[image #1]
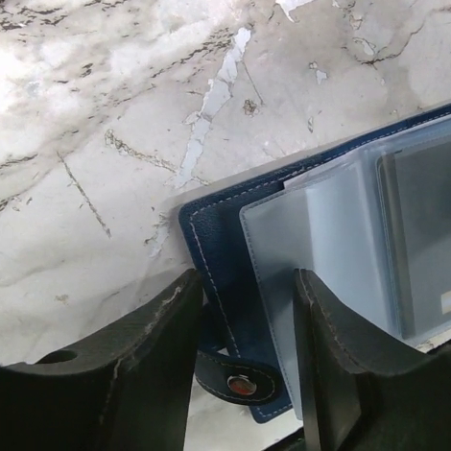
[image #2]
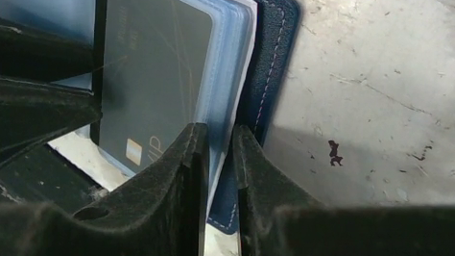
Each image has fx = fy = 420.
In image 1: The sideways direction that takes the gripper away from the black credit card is left.
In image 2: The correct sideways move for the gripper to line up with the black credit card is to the left.
